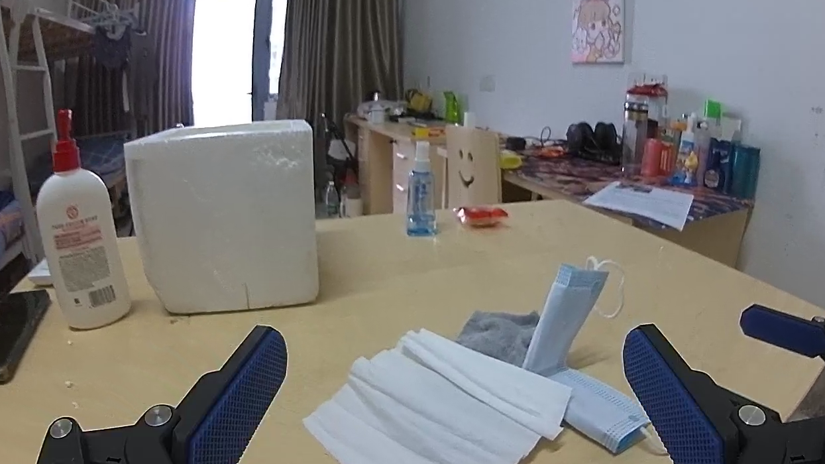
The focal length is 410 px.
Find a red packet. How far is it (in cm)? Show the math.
Pixel: (481, 215)
Edge pixels: (456, 217), (508, 217)
Apparent size = 508 − 456 = 52 px
Physical size ≈ 7.8 cm
Distance from the camera = focal length × physical size ÷ apparent size = 410 × 7.8 ÷ 52 = 61.5 cm
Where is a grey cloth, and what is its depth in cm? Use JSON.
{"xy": [494, 329], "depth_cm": 31.3}
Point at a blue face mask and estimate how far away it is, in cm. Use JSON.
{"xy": [561, 321], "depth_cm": 25.7}
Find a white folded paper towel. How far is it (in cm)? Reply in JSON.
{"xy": [444, 417], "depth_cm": 20.7}
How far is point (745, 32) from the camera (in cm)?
86.4
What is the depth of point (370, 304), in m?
0.370
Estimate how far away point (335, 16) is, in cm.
327.3
